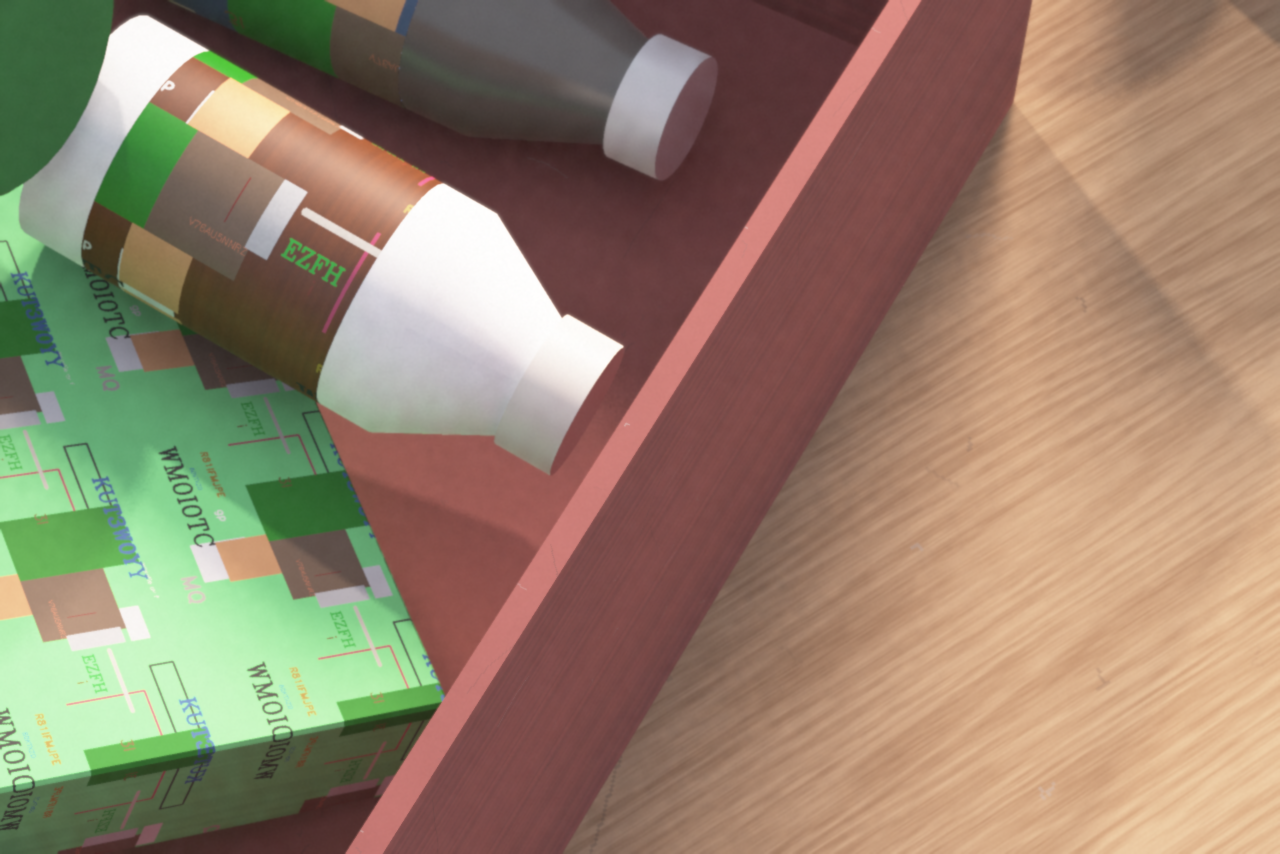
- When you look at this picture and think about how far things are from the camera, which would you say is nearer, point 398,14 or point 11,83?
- Point 11,83
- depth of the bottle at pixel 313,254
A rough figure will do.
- About 64 centimeters
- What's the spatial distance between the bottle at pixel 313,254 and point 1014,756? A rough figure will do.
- About 18 centimeters
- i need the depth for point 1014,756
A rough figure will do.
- About 69 centimeters
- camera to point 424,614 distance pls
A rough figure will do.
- About 70 centimeters
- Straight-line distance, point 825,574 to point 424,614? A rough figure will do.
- About 9 centimeters
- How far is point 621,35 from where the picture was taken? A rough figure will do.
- About 73 centimeters
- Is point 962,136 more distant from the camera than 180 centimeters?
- No
